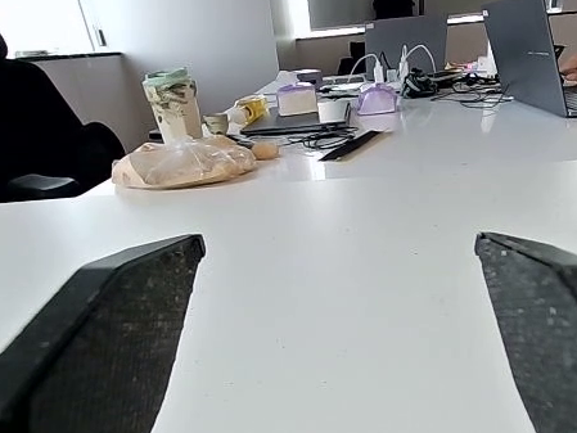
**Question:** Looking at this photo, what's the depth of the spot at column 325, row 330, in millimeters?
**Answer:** 262 millimeters

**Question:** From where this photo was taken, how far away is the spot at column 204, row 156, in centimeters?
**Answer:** 58.2 centimeters

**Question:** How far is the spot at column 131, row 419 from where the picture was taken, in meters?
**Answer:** 0.070 meters

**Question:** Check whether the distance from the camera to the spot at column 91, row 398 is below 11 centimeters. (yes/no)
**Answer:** Yes

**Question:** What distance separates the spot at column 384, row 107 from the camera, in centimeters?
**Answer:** 90.9 centimeters

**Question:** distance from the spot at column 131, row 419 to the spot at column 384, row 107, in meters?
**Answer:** 0.925 meters

